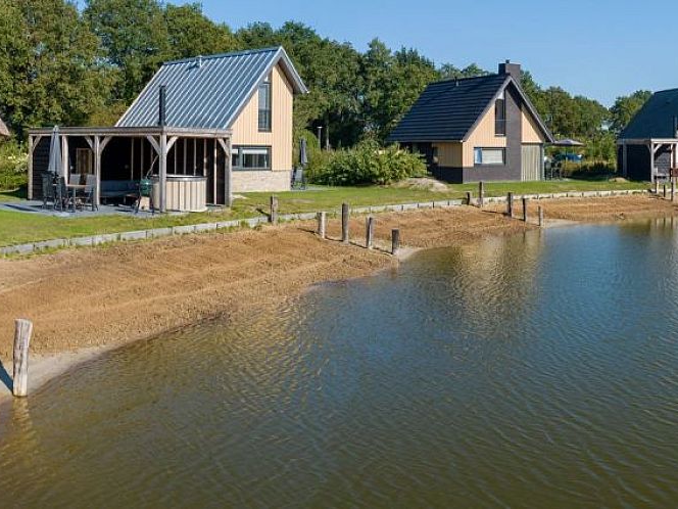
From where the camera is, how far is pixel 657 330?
1959 cm

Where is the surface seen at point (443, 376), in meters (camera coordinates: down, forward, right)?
(2.16, 15.95, 1.85)

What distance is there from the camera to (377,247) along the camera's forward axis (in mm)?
30653

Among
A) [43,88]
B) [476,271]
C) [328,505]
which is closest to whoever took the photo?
[328,505]

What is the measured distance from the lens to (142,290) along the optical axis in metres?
21.4

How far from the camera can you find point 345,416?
13.8 m

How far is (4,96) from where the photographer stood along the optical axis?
53859 millimetres

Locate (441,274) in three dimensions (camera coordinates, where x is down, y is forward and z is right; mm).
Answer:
(598, 27118, 3085)

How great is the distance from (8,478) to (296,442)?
12.4 feet

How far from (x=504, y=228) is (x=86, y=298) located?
2234 centimetres

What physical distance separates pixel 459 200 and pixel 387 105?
125 feet

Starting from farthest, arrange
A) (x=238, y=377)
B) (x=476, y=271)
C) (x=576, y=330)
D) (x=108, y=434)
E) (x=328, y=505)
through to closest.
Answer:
(x=476, y=271), (x=576, y=330), (x=238, y=377), (x=108, y=434), (x=328, y=505)

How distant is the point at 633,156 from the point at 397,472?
50.5 m

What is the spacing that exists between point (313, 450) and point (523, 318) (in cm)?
974

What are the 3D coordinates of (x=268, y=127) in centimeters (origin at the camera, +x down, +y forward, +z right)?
(-584, 4160, -326)

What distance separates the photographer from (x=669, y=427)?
524 inches

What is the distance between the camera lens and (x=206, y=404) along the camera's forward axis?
14.3 m

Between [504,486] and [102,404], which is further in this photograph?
[102,404]

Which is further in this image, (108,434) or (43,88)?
(43,88)

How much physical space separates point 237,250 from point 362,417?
1378 cm

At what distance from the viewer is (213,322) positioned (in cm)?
1979

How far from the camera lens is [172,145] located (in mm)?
33155
